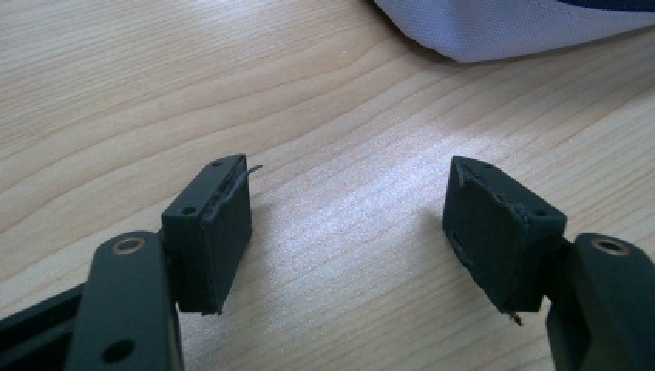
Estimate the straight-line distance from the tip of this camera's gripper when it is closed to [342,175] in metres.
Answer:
0.007

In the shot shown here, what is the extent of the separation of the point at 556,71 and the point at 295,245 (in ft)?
0.422

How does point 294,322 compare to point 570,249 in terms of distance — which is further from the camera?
point 294,322

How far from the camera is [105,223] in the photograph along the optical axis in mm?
105

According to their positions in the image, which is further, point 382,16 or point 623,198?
point 382,16

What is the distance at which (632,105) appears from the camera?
0.131m

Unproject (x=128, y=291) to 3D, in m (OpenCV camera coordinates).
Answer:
(-0.033, 0.017, 0.055)

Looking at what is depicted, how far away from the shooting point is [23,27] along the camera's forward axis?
0.471 ft

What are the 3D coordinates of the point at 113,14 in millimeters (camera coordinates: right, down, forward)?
(-96, -76, 148)

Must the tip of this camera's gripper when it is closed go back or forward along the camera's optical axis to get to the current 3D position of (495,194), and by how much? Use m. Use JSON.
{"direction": "back", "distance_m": 0.034}

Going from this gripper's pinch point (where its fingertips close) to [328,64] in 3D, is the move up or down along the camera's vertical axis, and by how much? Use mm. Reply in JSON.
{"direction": "up", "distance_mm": 45}

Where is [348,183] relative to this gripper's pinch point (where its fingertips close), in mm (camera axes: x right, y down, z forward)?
(2, 4, 5)

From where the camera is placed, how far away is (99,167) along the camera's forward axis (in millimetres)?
114

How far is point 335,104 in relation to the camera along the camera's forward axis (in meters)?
0.128

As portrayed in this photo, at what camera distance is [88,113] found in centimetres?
12.4

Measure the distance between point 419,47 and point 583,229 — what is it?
0.303 feet

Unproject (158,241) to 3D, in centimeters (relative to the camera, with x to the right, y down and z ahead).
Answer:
(-3.4, 1.1, 6.7)

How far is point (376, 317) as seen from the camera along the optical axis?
9.4cm

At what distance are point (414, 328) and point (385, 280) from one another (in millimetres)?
15

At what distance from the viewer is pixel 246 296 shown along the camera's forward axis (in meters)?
0.096

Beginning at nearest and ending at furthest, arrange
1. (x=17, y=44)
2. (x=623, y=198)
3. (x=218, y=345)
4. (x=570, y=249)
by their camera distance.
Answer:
1. (x=570, y=249)
2. (x=218, y=345)
3. (x=623, y=198)
4. (x=17, y=44)

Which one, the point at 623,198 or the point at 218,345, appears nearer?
the point at 218,345

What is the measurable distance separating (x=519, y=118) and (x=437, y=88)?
1.28 inches

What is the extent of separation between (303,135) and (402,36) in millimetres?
67

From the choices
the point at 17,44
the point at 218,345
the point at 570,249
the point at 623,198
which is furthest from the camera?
the point at 17,44

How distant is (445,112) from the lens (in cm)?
12.7

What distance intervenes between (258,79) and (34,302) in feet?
0.332
